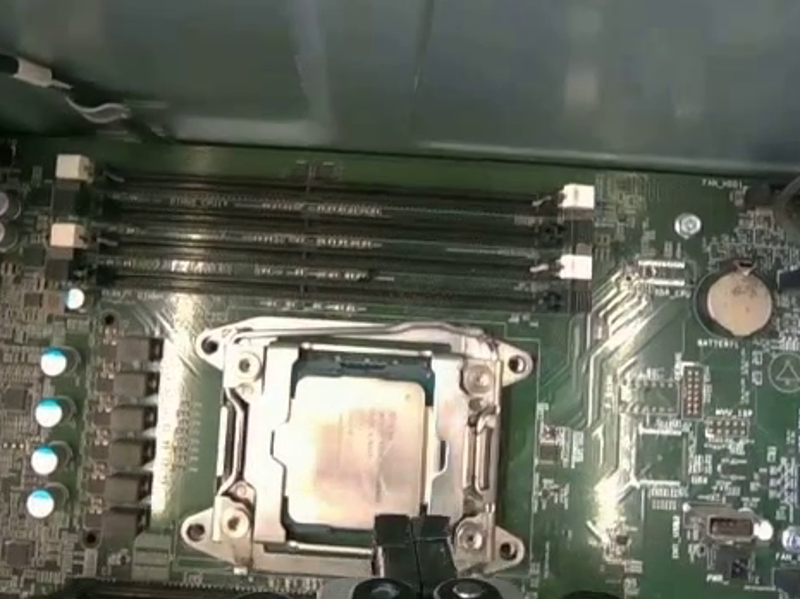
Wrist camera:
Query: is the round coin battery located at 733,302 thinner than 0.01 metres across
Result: no
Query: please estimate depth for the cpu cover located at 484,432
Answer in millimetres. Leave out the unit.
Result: 201
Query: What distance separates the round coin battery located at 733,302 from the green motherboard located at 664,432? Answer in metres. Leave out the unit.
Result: 0.045
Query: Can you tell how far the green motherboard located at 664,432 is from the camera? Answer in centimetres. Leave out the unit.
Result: 20.8
